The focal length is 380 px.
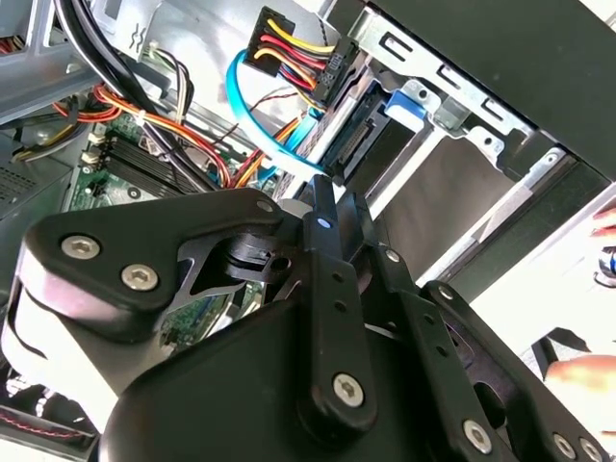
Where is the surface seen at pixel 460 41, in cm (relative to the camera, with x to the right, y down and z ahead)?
(5.2, -6.3, 12.7)

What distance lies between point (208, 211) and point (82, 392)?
0.049 metres

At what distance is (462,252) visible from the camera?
181mm

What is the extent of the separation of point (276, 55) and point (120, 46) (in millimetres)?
154

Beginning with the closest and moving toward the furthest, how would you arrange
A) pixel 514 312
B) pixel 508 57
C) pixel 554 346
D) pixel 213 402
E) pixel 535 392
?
1. pixel 213 402
2. pixel 535 392
3. pixel 508 57
4. pixel 514 312
5. pixel 554 346

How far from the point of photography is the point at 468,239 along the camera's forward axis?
0.178 m

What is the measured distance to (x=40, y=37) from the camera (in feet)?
0.643

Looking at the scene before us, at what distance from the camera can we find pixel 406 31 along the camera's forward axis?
13.0 cm

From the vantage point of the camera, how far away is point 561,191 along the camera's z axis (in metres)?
0.154

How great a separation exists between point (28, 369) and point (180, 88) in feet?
0.704

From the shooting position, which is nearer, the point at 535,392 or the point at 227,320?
the point at 535,392

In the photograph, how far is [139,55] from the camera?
9.49 inches

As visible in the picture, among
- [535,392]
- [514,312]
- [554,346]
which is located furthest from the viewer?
[554,346]

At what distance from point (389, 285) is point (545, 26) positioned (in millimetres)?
100

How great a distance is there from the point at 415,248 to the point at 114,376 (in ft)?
0.736

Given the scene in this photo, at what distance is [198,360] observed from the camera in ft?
0.216

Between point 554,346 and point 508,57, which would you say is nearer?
point 508,57

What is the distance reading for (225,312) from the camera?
329 mm

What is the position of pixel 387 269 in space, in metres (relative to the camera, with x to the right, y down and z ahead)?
(0.024, 0.012, 0.116)

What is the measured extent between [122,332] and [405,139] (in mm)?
139

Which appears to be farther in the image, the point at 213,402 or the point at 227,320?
the point at 227,320

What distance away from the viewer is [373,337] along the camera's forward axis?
91 mm

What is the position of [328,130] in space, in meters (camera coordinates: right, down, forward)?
(0.010, -0.045, 0.176)
